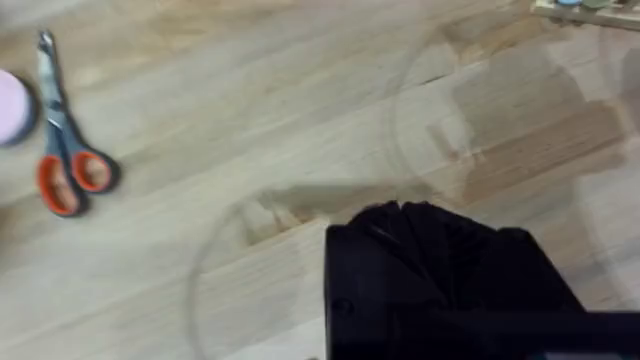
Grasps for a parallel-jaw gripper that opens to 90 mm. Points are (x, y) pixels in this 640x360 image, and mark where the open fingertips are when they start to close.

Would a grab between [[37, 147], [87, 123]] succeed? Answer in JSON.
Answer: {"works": true}

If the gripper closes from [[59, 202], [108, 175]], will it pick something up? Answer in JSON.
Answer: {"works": false, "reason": "too_narrow"}

